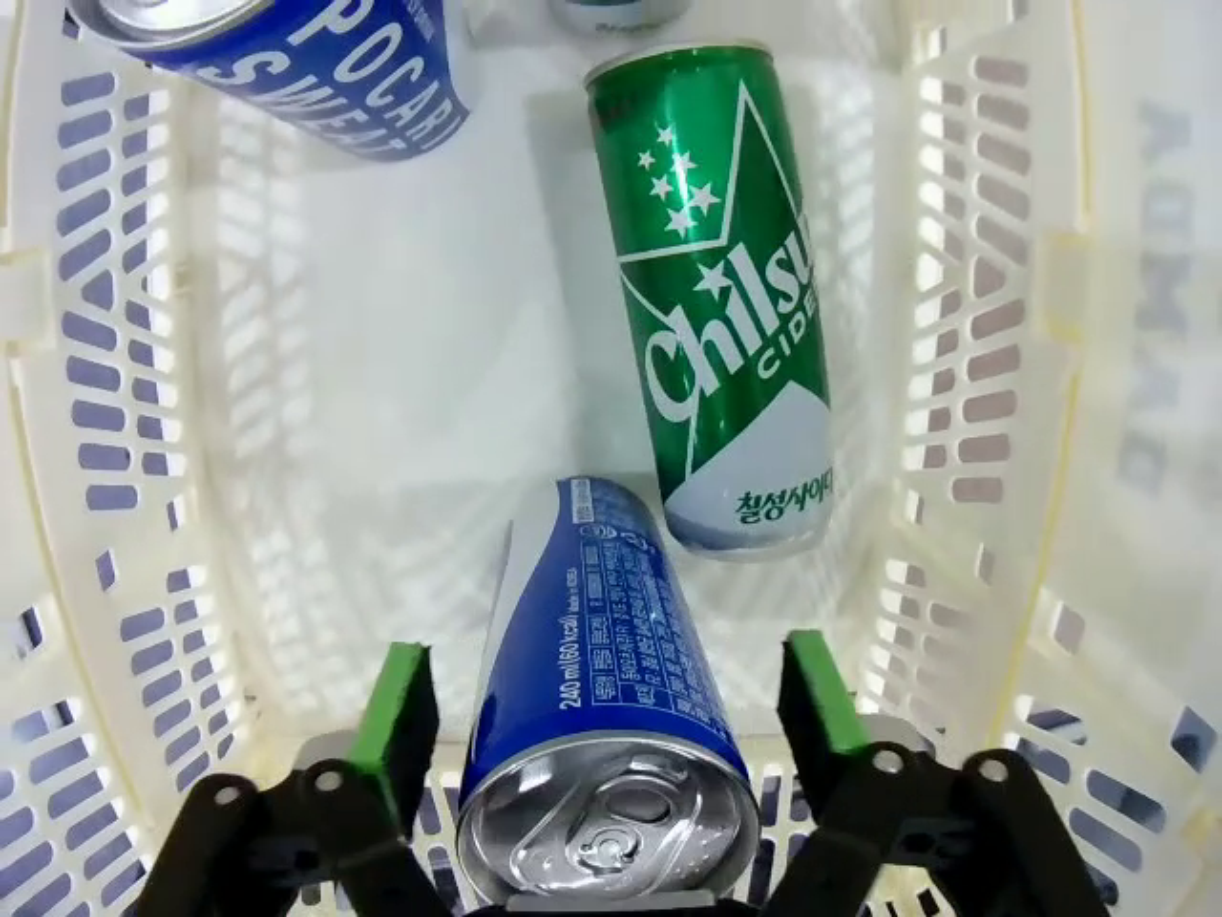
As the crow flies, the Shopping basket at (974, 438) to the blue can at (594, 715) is 12.9 cm.
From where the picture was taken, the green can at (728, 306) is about 14.7 cm away.
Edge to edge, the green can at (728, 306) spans 4.5 cm.
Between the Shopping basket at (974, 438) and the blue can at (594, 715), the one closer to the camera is the blue can.
